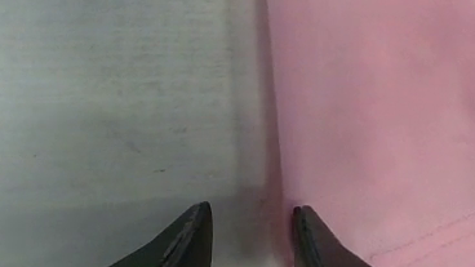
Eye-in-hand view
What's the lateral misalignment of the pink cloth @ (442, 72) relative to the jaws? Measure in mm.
62 mm to the right
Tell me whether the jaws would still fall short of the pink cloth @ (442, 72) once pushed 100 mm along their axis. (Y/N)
N
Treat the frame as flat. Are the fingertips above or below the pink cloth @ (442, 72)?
below
